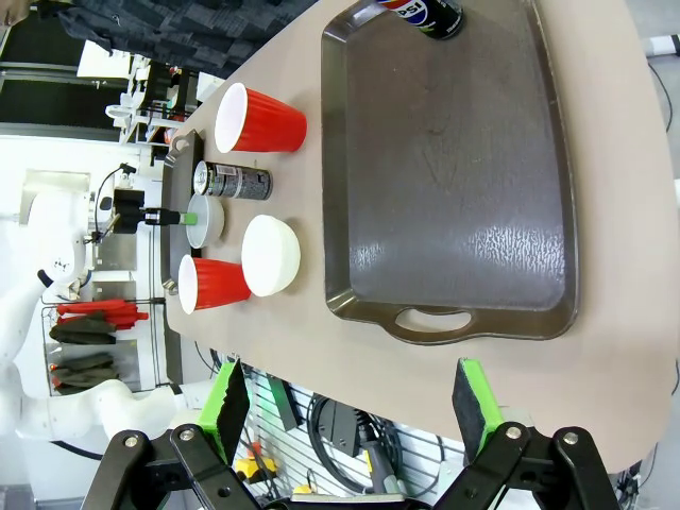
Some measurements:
**Report the depth difference of the surface at (131, 241) with respect to the surface at (407, 279). Give it in metres.**
3.48 m

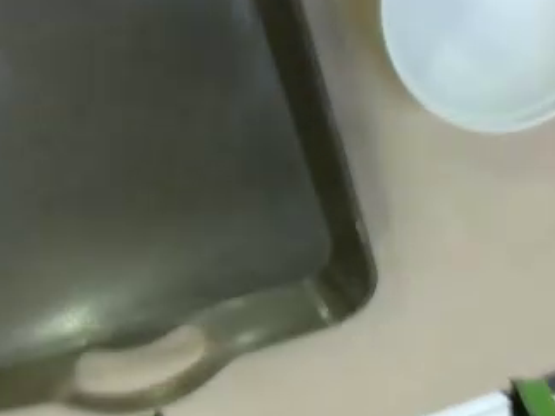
**Report the depth difference of the surface at (394, 397) with respect to the surface at (370, 269). Give it in metres.**
0.09 m

